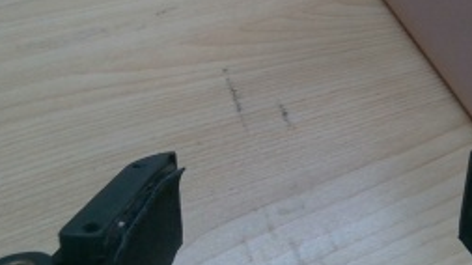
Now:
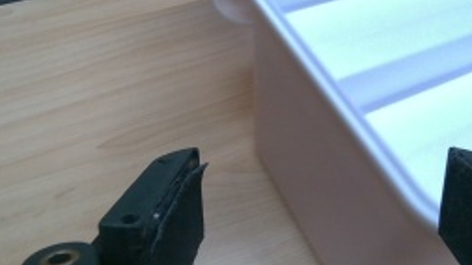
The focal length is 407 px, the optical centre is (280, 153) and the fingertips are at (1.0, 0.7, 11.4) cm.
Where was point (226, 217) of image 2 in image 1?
[341, 44]
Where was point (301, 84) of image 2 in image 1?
out of view
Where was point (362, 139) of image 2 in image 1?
out of view
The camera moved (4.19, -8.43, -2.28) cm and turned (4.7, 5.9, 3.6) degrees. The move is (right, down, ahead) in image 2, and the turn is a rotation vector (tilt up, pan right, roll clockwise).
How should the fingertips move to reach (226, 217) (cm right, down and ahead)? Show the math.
Same point in image 1: (341, 44)
Lens distortion: small
Corrected for the turn = (341, 44) rotated by (-4.7, -5.9, -3.6) degrees = (292, 78)
Parallax in y = 78 - 217 = -139 px
Pixels from centre = 78 - 153 = -75 px
Depth = (focal length * move down - pixels from centre * move ahead) / parallax = (407 * (-8.43) - (-75) * (-2.28)) / (-139) = (-3431.01 - 171) / (-139) = -3602.01 / (-139) = 25.9 cm
Right of the camera = (x - centre x) * depth / focal length = (226 - 280) * 25.9 / 407 = -3.4 cm
Down from the camera = (y - centre y) * depth / focal length = (217 - 153) * 25.9 / 407 = 4.1 cm
Offset = (right, down, depth) - fingertips = (-3.4, 4.1, 25.9) - (1.0, 0.7, 11.4) = (-4.4, 3.4, 14.5) cm
Would the fingertips close on that exact spot? no
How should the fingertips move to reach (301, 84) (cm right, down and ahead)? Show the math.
Same point in image 1: out of view, so can't triangulate
Estimated depth ≈ 17.1 cm
Right of the camera = (x - centre x) * depth / focal length = (301 - 280) * 17.1 / 407 = 0.9 cm
Down from the camera = (y - centre y) * depth / focal length = (84 - 153) * 17.1 / 407 = -2.9 cm
Offset = (right, down, depth) - fingertips = (0.9, -2.9, 17.1) - (1.0, 0.7, 11.4) = (-0.1, -3.6, 5.7) cm
Would the fingertips close on that exact spot? no
